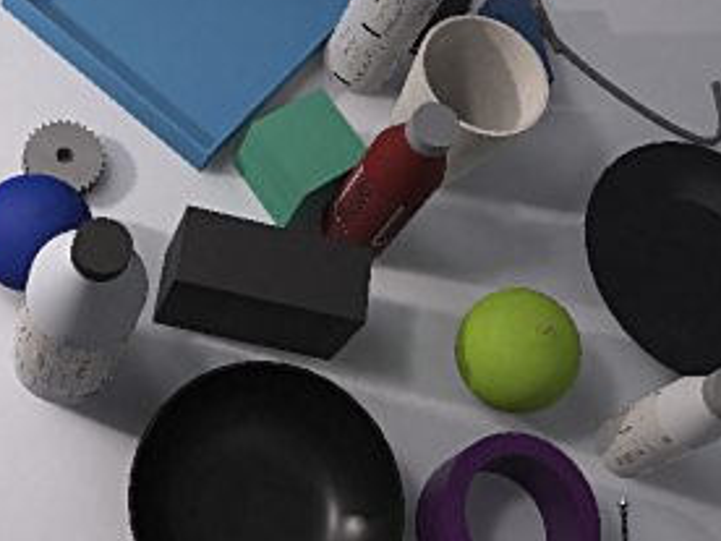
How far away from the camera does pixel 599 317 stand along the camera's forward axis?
0.903 m

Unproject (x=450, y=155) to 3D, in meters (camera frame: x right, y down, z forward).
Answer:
(0.060, -0.078, 0.836)

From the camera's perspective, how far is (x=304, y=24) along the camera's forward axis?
91.4 cm

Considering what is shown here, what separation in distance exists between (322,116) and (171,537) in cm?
28.4

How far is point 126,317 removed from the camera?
655 millimetres

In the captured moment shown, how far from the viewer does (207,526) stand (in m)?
0.754

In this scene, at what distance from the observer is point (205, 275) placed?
0.735 m

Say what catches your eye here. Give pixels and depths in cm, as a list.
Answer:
- gear (66, 147): 80.2 cm
- cup (476, 87): 88.4 cm
- bowl (265, 505): 77.0 cm

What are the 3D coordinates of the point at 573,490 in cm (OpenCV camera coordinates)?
(13.1, 13.4, 79.1)

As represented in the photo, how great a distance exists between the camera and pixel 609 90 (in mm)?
981

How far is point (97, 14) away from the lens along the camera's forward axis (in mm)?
862

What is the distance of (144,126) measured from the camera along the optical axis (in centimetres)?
84.4
